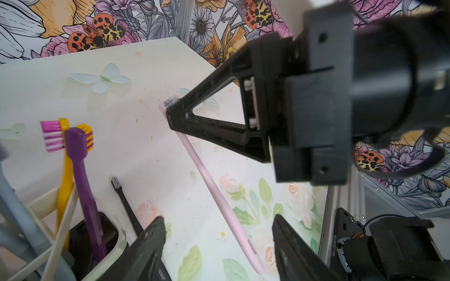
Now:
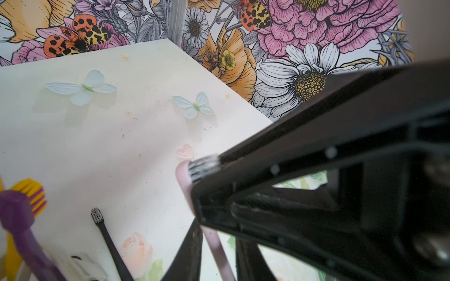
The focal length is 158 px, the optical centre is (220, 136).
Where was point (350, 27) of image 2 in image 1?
hidden
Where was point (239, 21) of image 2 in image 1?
[242, 19]
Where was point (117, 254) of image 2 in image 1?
[133, 215]
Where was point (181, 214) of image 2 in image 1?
[187, 188]
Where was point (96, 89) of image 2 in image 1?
[112, 80]
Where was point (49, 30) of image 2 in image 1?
[72, 27]
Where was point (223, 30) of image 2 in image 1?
[227, 28]
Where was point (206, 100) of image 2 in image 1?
hidden
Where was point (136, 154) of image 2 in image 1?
[148, 136]
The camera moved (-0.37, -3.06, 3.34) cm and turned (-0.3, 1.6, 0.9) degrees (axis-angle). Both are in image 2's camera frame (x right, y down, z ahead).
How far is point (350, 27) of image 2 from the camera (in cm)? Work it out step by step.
Match in image 1: hidden, so can't triangulate
Depth ≈ 35.9 cm
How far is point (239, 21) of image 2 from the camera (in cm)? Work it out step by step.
Match in image 1: (242, 19)
Lens distortion: small, but non-square pixels can throw off triangulation
Depth ≈ 48.2 cm
